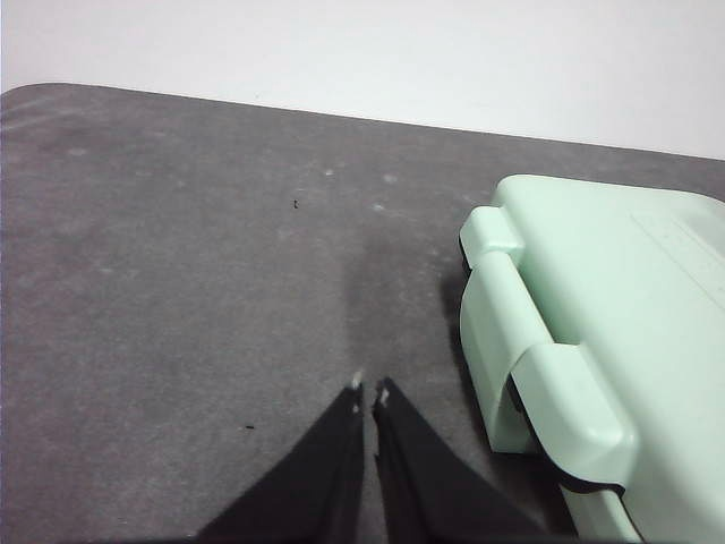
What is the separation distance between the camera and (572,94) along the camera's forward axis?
2.255 feet

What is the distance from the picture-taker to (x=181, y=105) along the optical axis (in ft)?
2.07

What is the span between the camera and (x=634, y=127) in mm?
720

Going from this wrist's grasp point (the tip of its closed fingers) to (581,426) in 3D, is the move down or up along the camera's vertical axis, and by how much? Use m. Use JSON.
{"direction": "down", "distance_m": 0.023}

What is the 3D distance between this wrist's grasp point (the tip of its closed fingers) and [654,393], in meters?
0.11

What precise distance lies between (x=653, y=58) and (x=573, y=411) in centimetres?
65.0

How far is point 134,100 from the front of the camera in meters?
0.62

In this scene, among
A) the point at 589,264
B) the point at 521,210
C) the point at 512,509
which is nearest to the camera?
the point at 512,509

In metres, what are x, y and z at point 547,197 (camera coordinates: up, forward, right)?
(0.045, 0.313, 0.107)

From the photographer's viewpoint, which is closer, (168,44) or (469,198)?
(469,198)

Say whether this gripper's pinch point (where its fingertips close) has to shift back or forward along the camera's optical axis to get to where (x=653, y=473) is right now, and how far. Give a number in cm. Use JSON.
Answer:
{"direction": "forward", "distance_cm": 4.2}

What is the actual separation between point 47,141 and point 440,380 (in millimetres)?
441

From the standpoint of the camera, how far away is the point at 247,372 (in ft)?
0.92

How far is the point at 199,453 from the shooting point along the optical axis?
0.24 meters

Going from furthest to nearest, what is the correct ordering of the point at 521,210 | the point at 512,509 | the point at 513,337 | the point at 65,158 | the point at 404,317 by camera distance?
the point at 65,158 > the point at 404,317 > the point at 521,210 > the point at 513,337 > the point at 512,509

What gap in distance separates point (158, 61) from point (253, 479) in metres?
0.57

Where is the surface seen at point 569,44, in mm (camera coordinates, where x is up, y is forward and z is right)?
(286, 649, 249)

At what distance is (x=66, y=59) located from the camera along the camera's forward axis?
2.043 ft

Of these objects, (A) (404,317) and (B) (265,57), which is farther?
(B) (265,57)

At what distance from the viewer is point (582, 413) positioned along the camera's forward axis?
0.594 feet

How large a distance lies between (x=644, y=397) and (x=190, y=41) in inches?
24.69

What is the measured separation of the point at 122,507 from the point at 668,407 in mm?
212

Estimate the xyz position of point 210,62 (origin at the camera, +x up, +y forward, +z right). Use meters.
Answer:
(0.258, 0.635, -0.198)

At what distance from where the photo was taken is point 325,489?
7.6 centimetres

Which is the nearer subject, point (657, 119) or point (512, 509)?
point (512, 509)

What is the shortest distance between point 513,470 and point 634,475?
3.40 inches

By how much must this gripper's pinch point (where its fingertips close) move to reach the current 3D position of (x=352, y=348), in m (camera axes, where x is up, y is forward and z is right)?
(-0.016, 0.186, -0.012)
